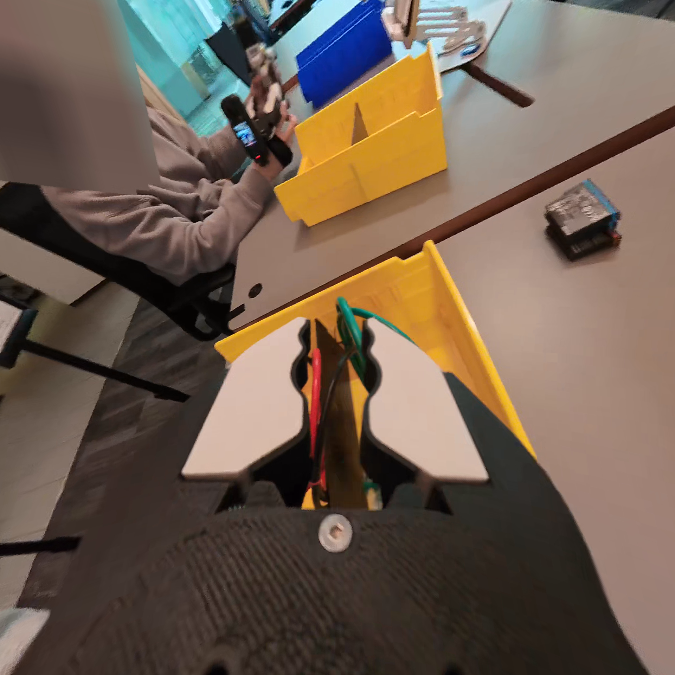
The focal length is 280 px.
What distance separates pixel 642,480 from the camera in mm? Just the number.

199

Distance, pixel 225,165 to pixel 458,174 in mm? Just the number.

778

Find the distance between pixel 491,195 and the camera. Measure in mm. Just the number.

377

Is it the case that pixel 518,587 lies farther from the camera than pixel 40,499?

No

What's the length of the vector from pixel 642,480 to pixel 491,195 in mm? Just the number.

341

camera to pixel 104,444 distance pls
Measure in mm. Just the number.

1931

